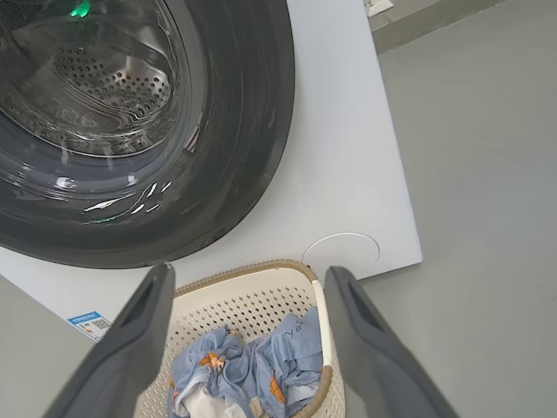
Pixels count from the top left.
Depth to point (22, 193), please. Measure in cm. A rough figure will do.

About 43 cm.

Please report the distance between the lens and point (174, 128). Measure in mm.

About 415 mm.

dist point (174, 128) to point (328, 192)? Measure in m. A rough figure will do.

About 0.19 m.

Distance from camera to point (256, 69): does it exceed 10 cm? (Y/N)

Y.

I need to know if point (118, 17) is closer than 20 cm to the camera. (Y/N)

N.

